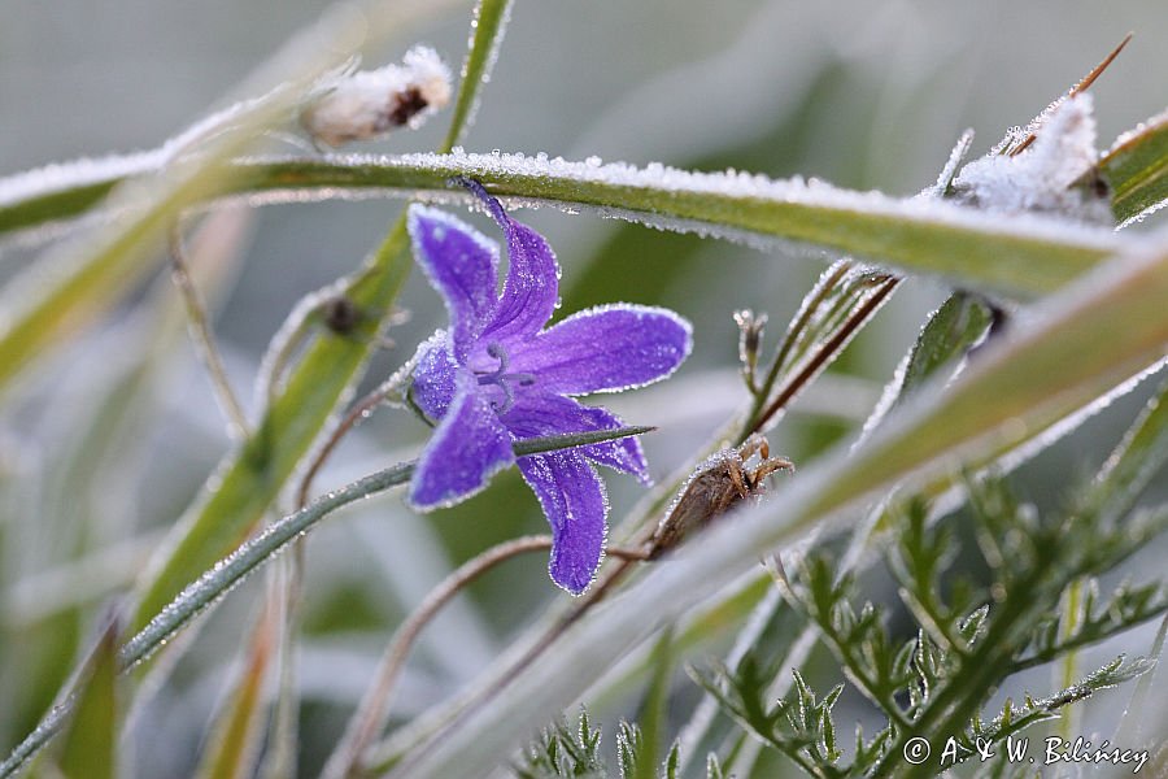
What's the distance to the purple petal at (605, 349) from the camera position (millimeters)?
Looks like 130 millimeters.
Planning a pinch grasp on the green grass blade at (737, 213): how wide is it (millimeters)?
roughly 3 millimeters
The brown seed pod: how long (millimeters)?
Estimated 11 millimeters.
